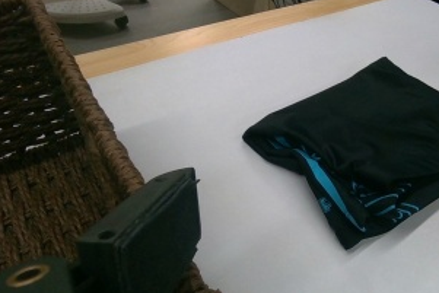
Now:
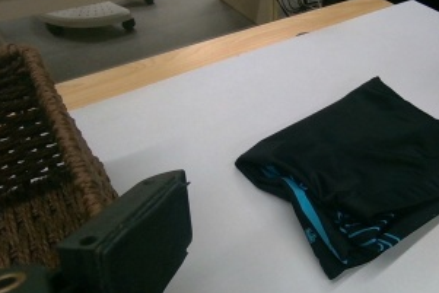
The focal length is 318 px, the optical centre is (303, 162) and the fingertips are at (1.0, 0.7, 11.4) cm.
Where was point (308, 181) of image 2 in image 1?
[321, 151]
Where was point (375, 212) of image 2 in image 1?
[394, 178]
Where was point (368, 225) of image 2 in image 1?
[385, 193]
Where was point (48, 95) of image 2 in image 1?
[54, 38]
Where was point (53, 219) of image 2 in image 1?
[50, 187]
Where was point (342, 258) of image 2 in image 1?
[360, 226]
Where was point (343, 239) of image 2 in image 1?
[360, 207]
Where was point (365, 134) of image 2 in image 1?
[376, 110]
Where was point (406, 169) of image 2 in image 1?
[419, 143]
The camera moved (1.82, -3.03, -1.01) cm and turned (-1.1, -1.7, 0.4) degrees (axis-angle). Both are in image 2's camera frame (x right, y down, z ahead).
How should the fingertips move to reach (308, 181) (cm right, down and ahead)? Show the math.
In image 1: (321, 151)
Lens distortion: small
Without the rotation = (321, 151) rotated by (1.1, 1.7, -0.4) degrees = (330, 145)
Disparity in y = 145 − 181 = -36 px
Pixels from centre = 145 − 162 = -17 px
Depth = (focal length × move down − pixels from centre × move ahead) ÷ disparity = (318 × (-3.03) − (-17) × (-1.01)) ÷ (-36) = (-963.54 − 17.17) ÷ (-36) = -980.71 ÷ (-36) = 27.2 cm
Right of the camera = (x − centre x) × depth ÷ focal length = (308 − 303) × 27.2 ÷ 318 = 0.4 cm
Down from the camera = (y − centre y) × depth ÷ focal length = (181 − 162) × 27.2 ÷ 318 = 1.6 cm
Offset = (right, down, depth) − fingertips = (0.4, 1.6, 27.2) − (1.0, 0.7, 11.4) = (-0.6, 0.9, 15.8) cm
Is that point where the fingertips would close? no
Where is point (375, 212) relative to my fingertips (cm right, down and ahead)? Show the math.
In image 1: (394, 178)
Lens distortion: small
Without the rotation = (394, 178) rotated by (1.1, 1.7, -0.4) degrees = (404, 171)
Disparity in y = 171 − 212 = -41 px
Pixels from centre = 171 − 162 = 9 px
Depth = (focal length × move down − pixels from centre × move ahead) ÷ disparity = (318 × (-3.03) − 9 × (-1.01)) ÷ (-41) = (-963.54 − (-9.09)) ÷ (-41) = -954.45 ÷ (-41) = 23.3 cm
Right of the camera = (x − centre x) × depth ÷ focal length = (375 − 303) × 23.3 ÷ 318 = 5.3 cm
Down from the camera = (y − centre y) × depth ÷ focal length = (212 − 162) × 23.3 ÷ 318 = 3.7 cm
Offset = (right, down, depth) − fingertips = (5.3, 3.7, 23.3) − (1.0, 0.7, 11.4) = (4.3, 3.0, 11.9) cm
Is that point where the fingertips would close? no
